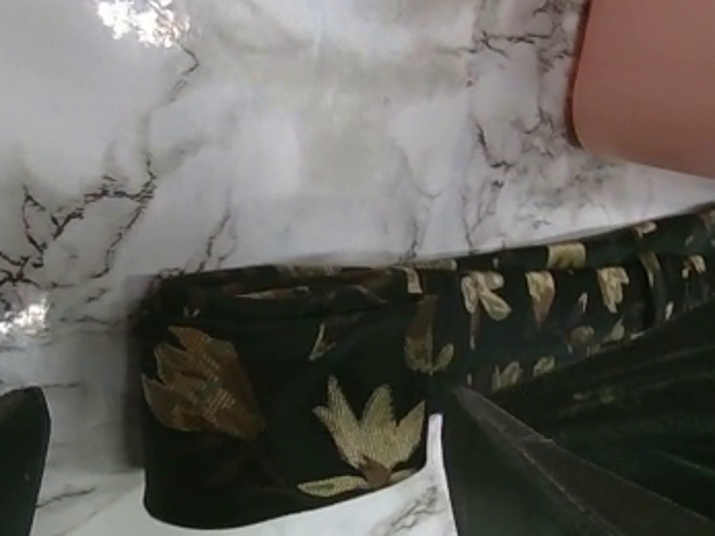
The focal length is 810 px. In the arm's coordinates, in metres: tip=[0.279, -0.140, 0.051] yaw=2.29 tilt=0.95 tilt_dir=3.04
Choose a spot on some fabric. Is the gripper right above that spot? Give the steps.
Fabric: at (293, 382)
Spot straight below the gripper: (198, 389)
Error right in the image: about 0.016 m
Error up in the image: about 0.000 m
Image right, in the arm's axes = (cos(yaw), sin(yaw)) = (cos(2.29), sin(2.29)) = (-0.659, 0.752)
Image up, in the arm's axes = (-sin(yaw), cos(yaw)) = (-0.752, -0.659)
Move = error right * image right + error up * image up = 0.016 * (-0.659, 0.752) + 0.000 * (-0.752, -0.659) = (-0.011, 0.012) m
Goal = tip + move = (0.279, -0.140) + (-0.011, 0.012) = (0.268, -0.128) m
Length of the move = sqrt((-0.011)^2 + 0.012^2) = 0.016 m
Lined up (within 0.02 m)? 0.016 < 0.02, so yes
